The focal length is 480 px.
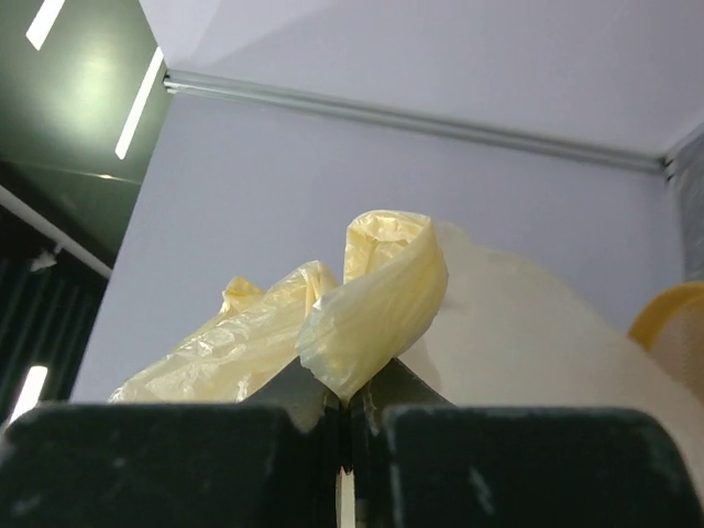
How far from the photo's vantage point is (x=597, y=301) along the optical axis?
0.82 meters

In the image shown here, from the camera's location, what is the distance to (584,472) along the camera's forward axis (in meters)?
0.03

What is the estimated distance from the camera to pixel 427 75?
2.640 feet

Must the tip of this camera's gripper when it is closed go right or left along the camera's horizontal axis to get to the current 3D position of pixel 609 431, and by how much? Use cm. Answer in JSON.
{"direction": "right", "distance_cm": 1.9}

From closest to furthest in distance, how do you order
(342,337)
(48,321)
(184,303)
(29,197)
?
(342,337) < (184,303) < (29,197) < (48,321)

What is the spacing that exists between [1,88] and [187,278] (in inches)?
51.99

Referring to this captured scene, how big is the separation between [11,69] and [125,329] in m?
1.28

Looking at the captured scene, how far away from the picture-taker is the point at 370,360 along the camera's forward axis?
9.1 cm

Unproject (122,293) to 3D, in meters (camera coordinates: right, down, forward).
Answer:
(-0.382, 0.049, 0.789)

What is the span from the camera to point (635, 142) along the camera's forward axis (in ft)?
2.83

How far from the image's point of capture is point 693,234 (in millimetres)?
748

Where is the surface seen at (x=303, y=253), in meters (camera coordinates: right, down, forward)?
(-0.085, -0.018, 0.825)

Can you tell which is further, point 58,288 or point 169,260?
point 58,288

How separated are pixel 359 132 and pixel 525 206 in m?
0.34

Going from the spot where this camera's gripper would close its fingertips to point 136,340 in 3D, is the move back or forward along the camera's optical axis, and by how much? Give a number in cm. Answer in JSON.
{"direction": "forward", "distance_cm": 61.8}

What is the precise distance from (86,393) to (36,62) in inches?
51.46

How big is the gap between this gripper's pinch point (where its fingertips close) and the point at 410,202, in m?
0.73

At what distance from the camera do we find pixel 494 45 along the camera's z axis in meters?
0.72

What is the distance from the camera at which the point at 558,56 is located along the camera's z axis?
715 millimetres

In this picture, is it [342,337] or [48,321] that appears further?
[48,321]

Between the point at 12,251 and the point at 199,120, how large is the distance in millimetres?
1764

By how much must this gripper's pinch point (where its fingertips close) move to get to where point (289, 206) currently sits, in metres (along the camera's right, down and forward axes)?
(-0.109, -0.120, 0.701)

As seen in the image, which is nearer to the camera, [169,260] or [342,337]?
[342,337]

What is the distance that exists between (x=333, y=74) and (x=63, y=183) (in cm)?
169.4

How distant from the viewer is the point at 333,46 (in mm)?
785

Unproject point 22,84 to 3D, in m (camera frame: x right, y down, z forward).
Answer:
(-1.103, -0.602, 1.582)

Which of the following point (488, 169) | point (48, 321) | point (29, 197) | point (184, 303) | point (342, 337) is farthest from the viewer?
point (48, 321)
